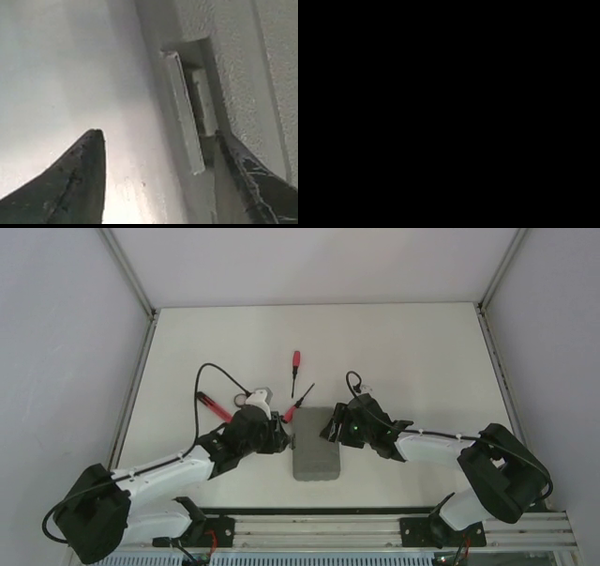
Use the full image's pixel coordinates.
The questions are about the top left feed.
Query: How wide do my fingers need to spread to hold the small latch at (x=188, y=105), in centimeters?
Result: 1.3 cm.
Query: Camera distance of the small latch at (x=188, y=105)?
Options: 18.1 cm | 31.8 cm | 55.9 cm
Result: 18.1 cm
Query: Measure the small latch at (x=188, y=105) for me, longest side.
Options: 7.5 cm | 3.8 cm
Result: 3.8 cm
